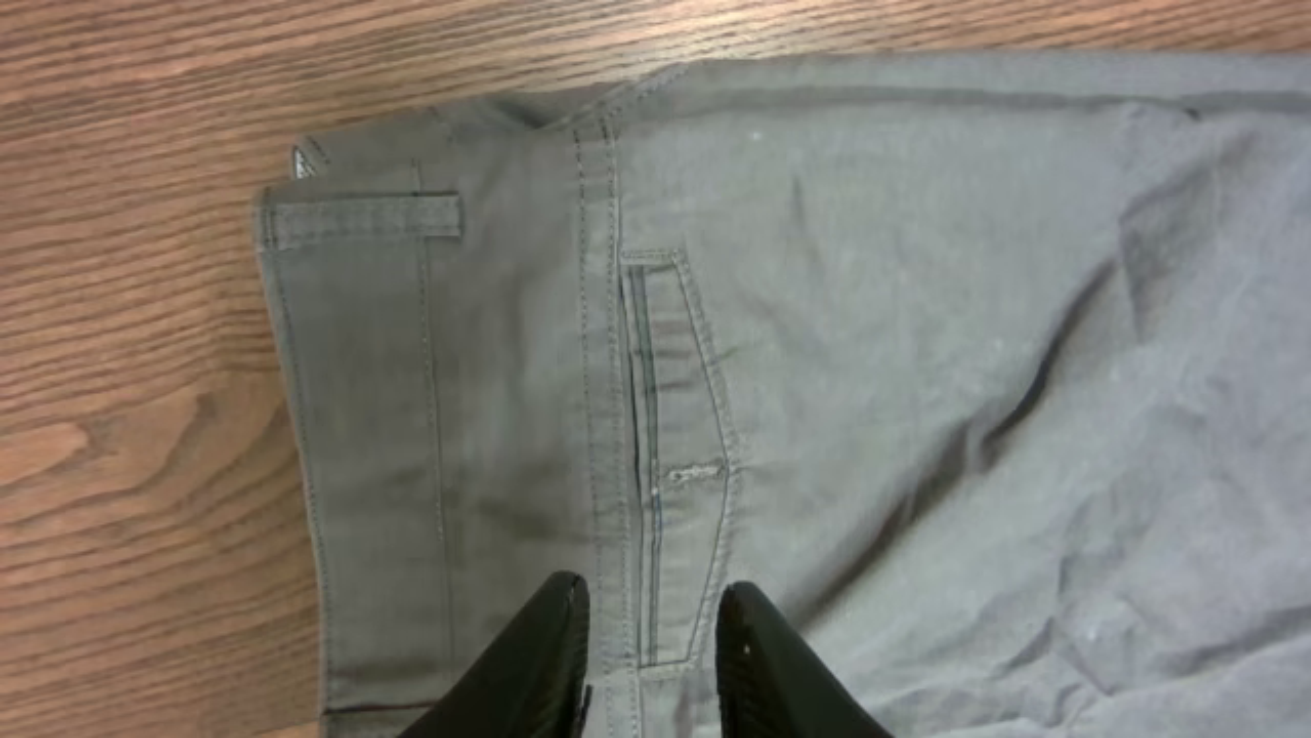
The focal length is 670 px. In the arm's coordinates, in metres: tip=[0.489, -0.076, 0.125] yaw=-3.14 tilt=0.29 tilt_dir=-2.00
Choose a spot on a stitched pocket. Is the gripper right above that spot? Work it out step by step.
Stitched pocket: pixel (681, 462)
Spot straight below the gripper: (610, 411)
Gap right in the picture ~ 0.022 m
Gap up in the picture ~ -0.017 m
Picture right, in the arm's axes = (cos(yaw), sin(yaw)) = (cos(-3.14), sin(-3.14)) = (-1.000, -0.002)
Picture up, in the arm's axes = (-sin(yaw), cos(yaw)) = (0.002, -1.000)
Move = gap right * picture right + gap up * picture up = 0.022 * (-1.000, -0.002) + (-0.017) * (0.002, -1.000) = (-0.022, 0.017) m
Target = tip + move = (0.489, -0.076) + (-0.022, 0.017) = (0.467, -0.059) m
Length of the move = sqrt((-0.022)**2 + 0.017**2) = 0.028 m
Lined up (within 0.02 m)? 0.028 >= 0.02, so no
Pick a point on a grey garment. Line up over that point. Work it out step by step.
Grey garment: pixel (830, 329)
Spot straight below the gripper: (610, 411)
Gap right in the picture ~ 0.070 m
Gap up in the picture ~ 0.024 m
Picture right, in the arm's axes = (cos(yaw), sin(yaw)) = (cos(-3.14), sin(-3.14)) = (-1.000, -0.002)
Picture up, in the arm's axes = (-sin(yaw), cos(yaw)) = (0.002, -1.000)
Move = gap right * picture right + gap up * picture up = 0.070 * (-1.000, -0.002) + 0.024 * (0.002, -1.000) = (-0.070, -0.024) m
Target = tip + move = (0.489, -0.076) + (-0.070, -0.024) = (0.419, -0.100) m
Length of the move = sqrt((-0.070)**2 + (-0.024)**2) = 0.074 m
Lined up to begin with (within 0.02 m)? 0.074 >= 0.02, so no
